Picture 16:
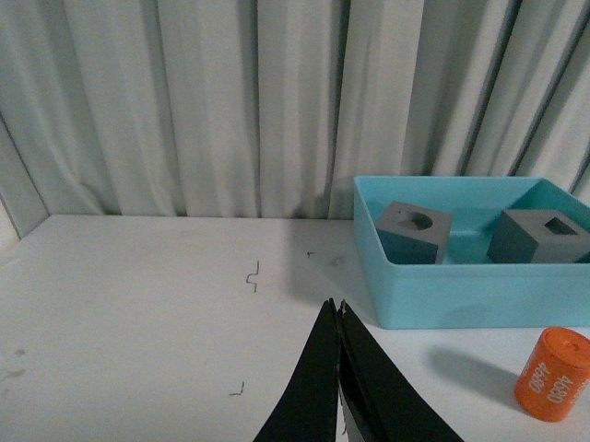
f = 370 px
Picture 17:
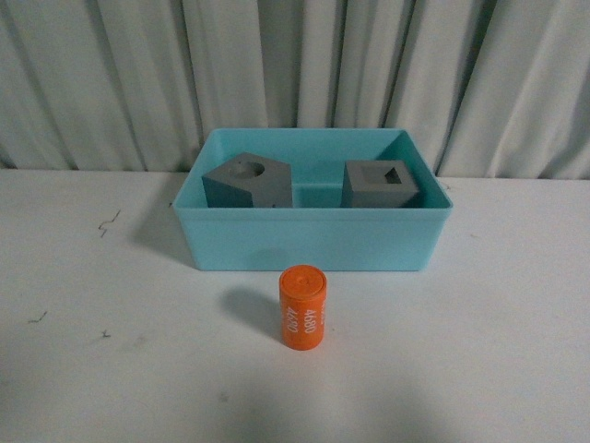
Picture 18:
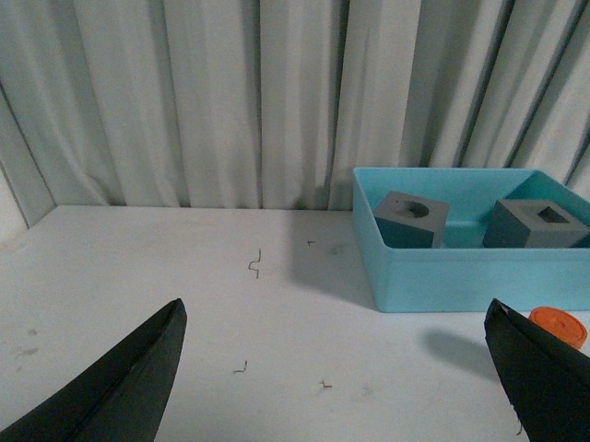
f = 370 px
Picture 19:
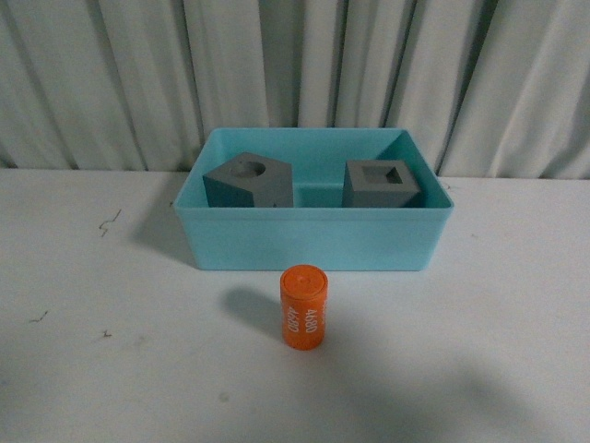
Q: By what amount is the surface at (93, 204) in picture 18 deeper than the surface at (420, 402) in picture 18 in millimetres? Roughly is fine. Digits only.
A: 325
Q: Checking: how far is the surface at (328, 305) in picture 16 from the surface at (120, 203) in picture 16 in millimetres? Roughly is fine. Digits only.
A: 637
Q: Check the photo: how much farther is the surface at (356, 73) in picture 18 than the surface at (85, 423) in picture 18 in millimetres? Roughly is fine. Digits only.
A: 474
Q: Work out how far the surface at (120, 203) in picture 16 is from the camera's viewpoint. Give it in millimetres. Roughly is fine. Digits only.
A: 645
